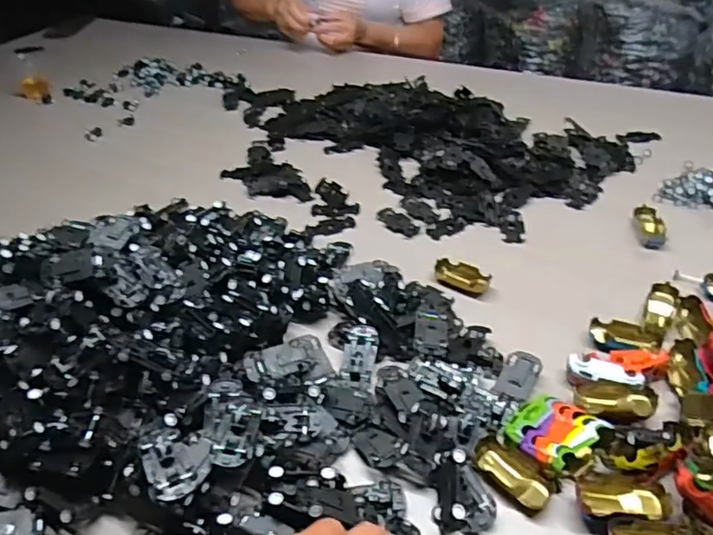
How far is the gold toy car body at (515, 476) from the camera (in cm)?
44.7
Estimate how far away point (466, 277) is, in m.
0.628
